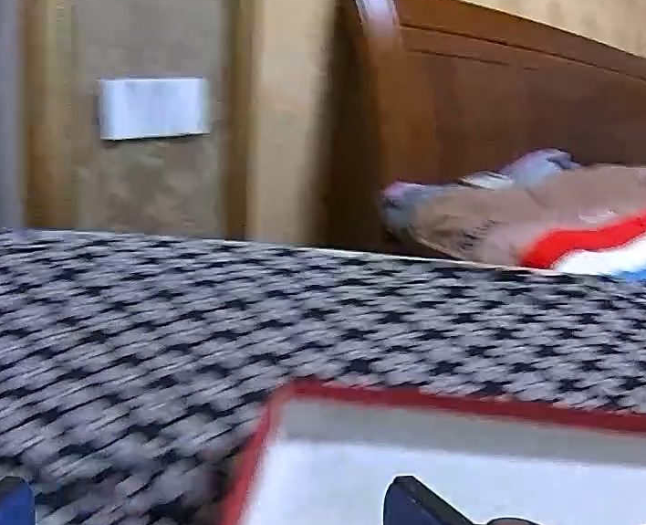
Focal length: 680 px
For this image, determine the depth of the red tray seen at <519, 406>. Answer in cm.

35.8 centimetres

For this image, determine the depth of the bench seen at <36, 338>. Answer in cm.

45.2 centimetres

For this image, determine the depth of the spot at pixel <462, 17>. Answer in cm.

147.7 centimetres

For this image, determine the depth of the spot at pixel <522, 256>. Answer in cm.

110.4 centimetres

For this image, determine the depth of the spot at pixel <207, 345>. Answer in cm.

47.2 centimetres

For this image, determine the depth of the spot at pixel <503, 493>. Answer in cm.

33.6 centimetres

